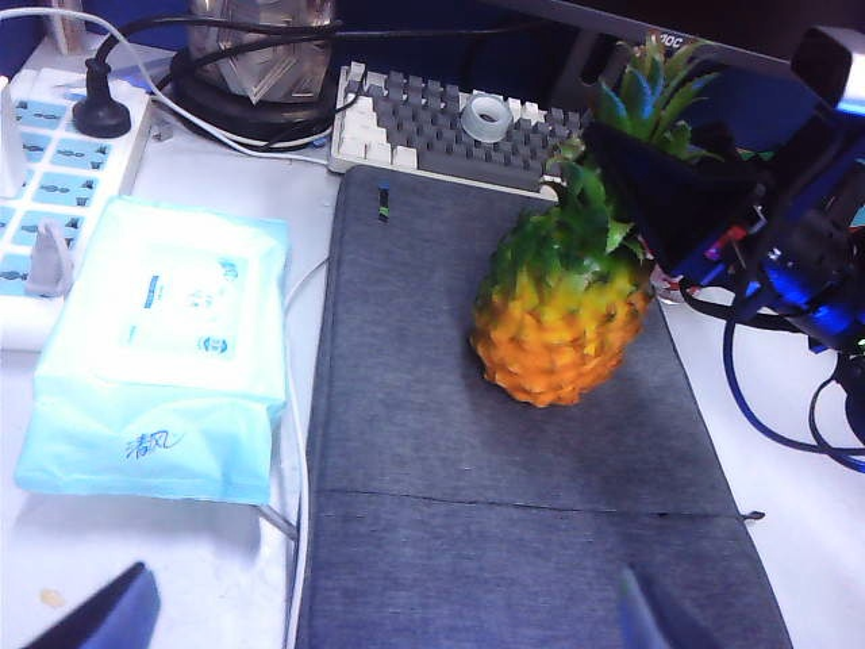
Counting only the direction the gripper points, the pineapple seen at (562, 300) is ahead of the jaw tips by 244 millimeters.
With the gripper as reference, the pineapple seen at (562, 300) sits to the right.
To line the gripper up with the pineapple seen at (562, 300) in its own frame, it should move 74 millimeters right and 75 millimeters down.
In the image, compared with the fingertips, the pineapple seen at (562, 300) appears higher.
